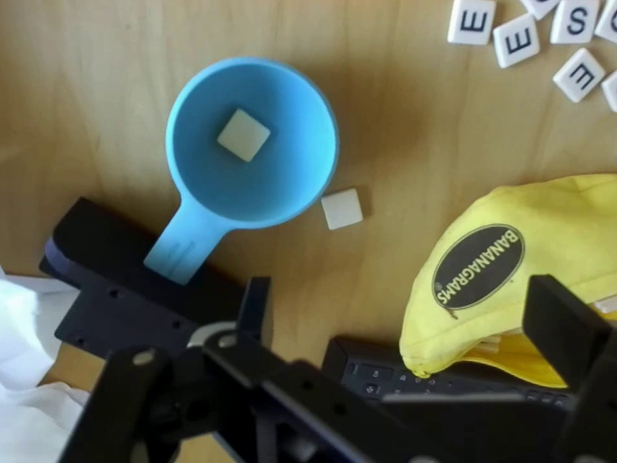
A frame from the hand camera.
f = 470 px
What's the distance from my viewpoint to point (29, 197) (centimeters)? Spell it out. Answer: twenty-three centimetres
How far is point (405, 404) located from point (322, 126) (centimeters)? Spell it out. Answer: thirteen centimetres
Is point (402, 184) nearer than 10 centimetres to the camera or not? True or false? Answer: false
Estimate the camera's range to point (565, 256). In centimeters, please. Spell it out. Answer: twenty-two centimetres
